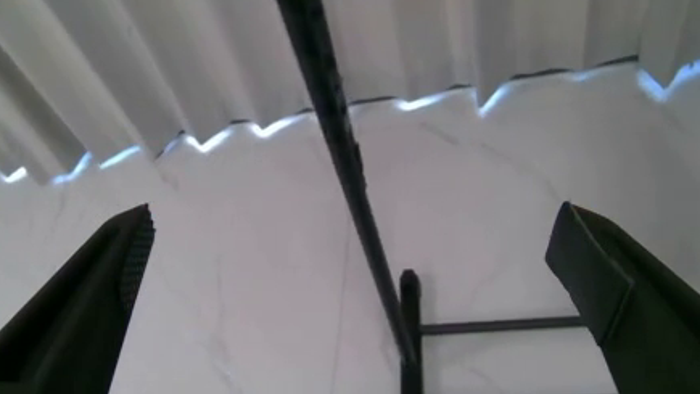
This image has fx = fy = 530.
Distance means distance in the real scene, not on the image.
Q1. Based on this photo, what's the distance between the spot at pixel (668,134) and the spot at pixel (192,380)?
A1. 1.083 m

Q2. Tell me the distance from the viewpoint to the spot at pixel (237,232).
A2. It's roughly 1.208 m from the lens.

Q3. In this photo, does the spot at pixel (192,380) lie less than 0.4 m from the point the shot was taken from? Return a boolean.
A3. False

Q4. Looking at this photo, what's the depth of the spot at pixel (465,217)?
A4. Roughly 1.107 m from the viewpoint.

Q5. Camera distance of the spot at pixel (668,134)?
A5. Close to 1.132 m.

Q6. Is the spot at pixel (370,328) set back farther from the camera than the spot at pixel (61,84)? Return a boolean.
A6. False

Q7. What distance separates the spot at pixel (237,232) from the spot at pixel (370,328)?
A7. About 0.416 m apart.

